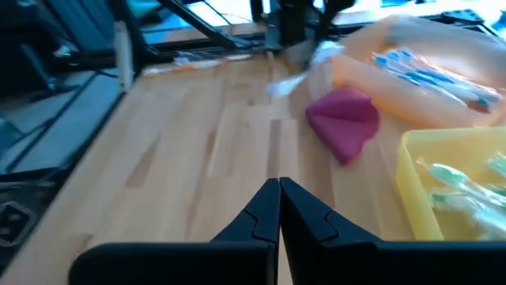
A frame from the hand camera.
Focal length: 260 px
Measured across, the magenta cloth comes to 94 millimetres.
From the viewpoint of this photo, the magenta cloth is 392 millimetres away.
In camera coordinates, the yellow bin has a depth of 286 millimetres.
